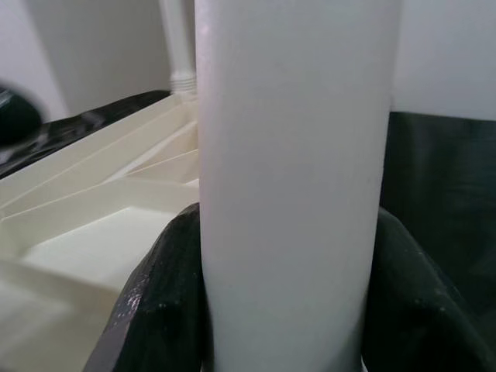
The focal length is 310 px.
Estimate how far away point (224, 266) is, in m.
0.061
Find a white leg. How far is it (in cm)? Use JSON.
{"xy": [295, 74], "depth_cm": 5.4}
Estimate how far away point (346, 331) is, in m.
0.062
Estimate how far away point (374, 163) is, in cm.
6.1
